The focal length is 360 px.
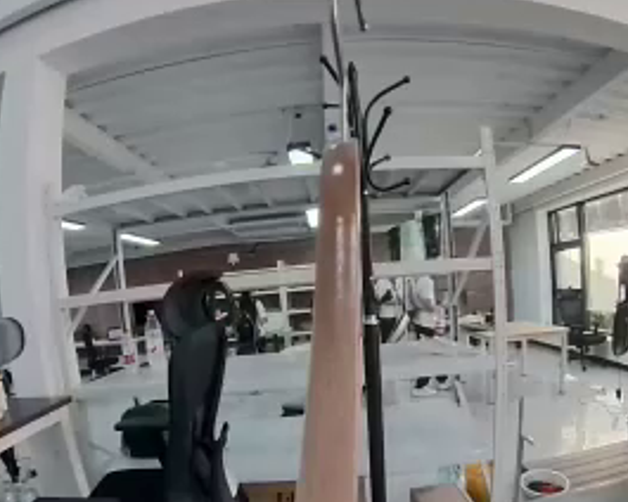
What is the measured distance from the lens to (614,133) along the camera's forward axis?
313.5cm

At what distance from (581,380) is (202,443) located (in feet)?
15.002

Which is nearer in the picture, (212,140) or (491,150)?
(491,150)

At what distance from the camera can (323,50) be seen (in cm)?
201.3

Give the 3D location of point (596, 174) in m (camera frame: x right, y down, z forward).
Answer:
(3.674, -1.202, 4.050)

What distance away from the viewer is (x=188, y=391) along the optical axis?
74.8cm

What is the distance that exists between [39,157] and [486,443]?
8.006 ft

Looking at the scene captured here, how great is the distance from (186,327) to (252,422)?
4.492 ft

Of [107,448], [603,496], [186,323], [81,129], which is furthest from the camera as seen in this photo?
[81,129]

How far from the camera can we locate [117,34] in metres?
1.497

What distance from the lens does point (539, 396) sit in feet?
10.688

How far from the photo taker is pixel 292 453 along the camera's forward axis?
1.466 meters

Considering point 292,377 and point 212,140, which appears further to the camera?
point 212,140

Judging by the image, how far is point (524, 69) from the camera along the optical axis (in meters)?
2.315

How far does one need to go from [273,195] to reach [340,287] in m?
1.763

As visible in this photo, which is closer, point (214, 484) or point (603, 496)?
point (214, 484)

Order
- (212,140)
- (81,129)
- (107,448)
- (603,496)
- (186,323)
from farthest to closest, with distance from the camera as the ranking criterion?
(212,140) > (81,129) > (107,448) > (603,496) > (186,323)

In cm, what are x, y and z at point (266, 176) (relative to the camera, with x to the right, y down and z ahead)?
(-18.3, -29.1, 142.1)

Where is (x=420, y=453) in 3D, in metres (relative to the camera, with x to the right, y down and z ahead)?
(0.460, 0.862, 1.331)

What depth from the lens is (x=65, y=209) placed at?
1.480 meters

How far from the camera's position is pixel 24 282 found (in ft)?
4.432

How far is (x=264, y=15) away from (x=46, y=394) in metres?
1.912

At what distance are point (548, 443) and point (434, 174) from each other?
7.626ft
